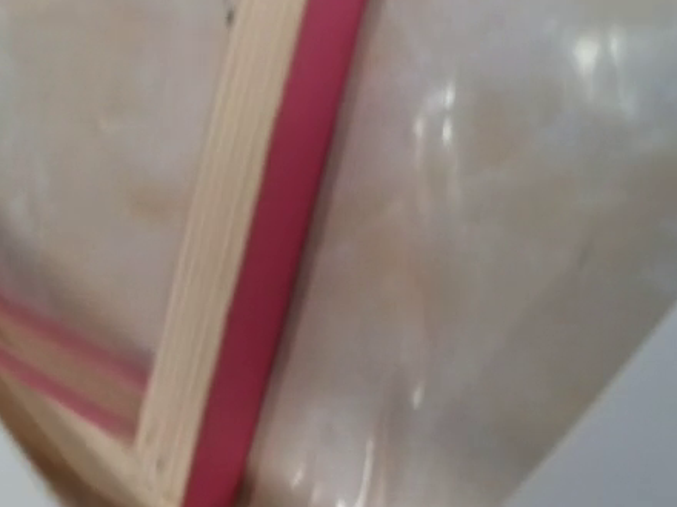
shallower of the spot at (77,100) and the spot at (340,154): spot at (340,154)
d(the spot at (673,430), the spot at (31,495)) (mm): 127
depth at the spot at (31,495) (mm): 155
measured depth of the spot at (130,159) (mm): 169
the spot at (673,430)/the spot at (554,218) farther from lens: spot at (554,218)
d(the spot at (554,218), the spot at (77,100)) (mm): 113
